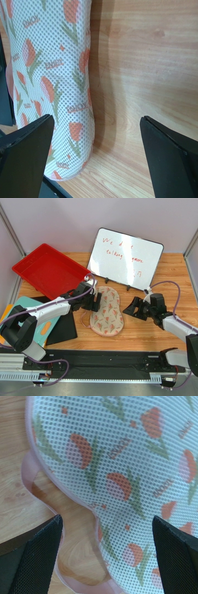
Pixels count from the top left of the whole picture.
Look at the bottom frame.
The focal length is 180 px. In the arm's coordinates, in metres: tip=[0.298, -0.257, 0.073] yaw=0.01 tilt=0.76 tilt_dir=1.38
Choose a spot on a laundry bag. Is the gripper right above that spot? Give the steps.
Laundry bag: pixel (144, 466)
Going straight down, the gripper lands at: (101, 511)
Offset right in the image: about 0.041 m
Offset up in the image: about 0.046 m
Image right, in the arm's axes = (cos(yaw), sin(yaw)) = (cos(0.01), sin(0.01)) = (1.000, 0.010)
Image up, in the arm's axes = (-sin(yaw), cos(yaw)) = (-0.010, 1.000)
Move = offset right * image right + offset up * image up = 0.041 * (1.000, 0.010) + 0.046 * (-0.010, 1.000) = (0.041, 0.046) m
Target = tip + move = (0.298, -0.257) + (0.041, 0.046) = (0.339, -0.211) m
Length of the move = sqrt(0.041^2 + 0.046^2) = 0.062 m
Lined up (within 0.02 m)? 0.062 >= 0.02, so no
